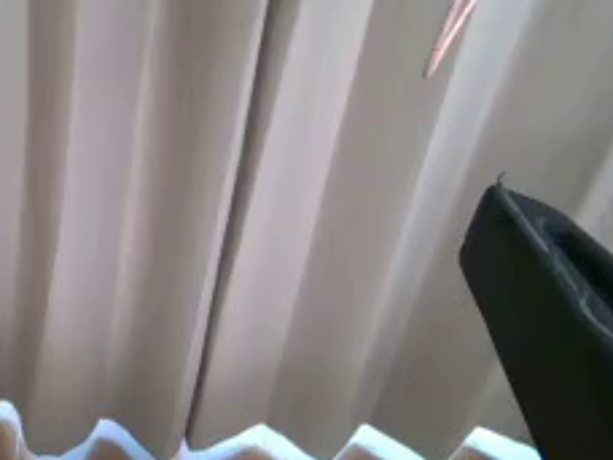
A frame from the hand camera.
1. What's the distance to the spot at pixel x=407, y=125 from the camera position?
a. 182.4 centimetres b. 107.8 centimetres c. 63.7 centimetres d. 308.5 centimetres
b. 107.8 centimetres
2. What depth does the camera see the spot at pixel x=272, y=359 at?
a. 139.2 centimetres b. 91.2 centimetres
a. 139.2 centimetres
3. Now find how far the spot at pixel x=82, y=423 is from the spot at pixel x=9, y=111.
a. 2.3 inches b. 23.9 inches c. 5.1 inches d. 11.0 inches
b. 23.9 inches
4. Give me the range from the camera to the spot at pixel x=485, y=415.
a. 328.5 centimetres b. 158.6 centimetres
b. 158.6 centimetres
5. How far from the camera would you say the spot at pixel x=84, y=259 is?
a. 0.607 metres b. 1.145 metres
b. 1.145 metres
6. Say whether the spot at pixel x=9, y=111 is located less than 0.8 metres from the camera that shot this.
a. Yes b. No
b. No
